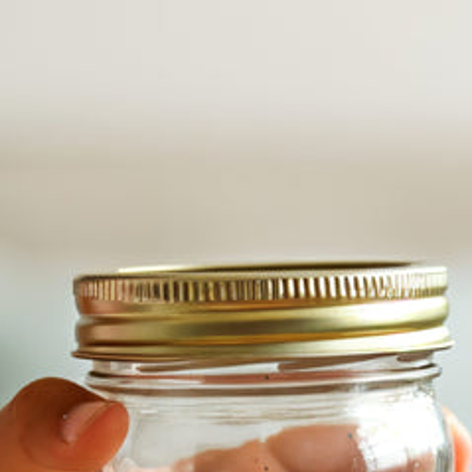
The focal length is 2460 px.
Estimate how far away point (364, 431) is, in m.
0.498
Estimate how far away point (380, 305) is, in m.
0.471
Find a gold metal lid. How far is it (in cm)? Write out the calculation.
Location: (261, 311)
Edges: (79, 314), (447, 307)
Size in pixels = √((447 − 79)² + (314 − 307)²) = 368 px
Actual size ≈ 7.0 cm
Distance from the camera = focal length × actual size / size in pixels = 2460 × 7.0 / 368 = 46.8 cm
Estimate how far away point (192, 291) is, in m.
0.464
